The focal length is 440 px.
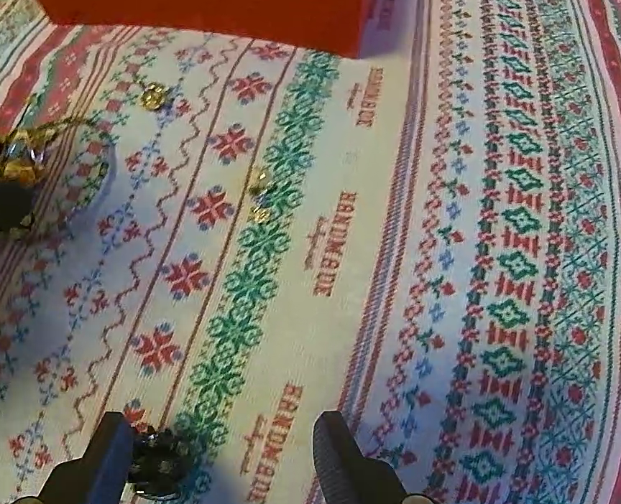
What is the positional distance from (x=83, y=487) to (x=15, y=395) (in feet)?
0.322

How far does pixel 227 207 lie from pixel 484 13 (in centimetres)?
18.5

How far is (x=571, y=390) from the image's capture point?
0.141 m

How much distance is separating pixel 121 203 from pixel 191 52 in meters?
0.087

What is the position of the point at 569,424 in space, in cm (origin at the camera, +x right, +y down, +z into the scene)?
(10.1, 5.9, 13.6)

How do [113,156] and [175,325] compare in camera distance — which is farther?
[113,156]

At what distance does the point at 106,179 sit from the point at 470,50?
0.187 metres

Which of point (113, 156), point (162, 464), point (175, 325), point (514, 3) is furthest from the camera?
point (514, 3)

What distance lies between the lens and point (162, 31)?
0.205 m

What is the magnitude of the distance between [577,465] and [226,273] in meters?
0.154

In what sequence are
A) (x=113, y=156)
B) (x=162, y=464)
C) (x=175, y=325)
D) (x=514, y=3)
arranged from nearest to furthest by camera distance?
(x=162, y=464) < (x=175, y=325) < (x=113, y=156) < (x=514, y=3)

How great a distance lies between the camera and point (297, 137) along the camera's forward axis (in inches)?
7.10

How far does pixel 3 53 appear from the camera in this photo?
0.667 ft

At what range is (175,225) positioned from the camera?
0.167 m

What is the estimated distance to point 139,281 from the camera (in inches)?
6.26

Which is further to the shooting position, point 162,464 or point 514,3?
point 514,3

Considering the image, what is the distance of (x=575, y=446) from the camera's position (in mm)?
133

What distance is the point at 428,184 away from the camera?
17.1cm

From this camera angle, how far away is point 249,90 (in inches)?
7.46

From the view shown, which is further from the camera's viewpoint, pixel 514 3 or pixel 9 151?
pixel 514 3

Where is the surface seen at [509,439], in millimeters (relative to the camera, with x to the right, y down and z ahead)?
(73, 62, 135)

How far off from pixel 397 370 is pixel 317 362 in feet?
0.092

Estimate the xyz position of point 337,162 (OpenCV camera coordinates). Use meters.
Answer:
(0.011, -0.036, 0.176)
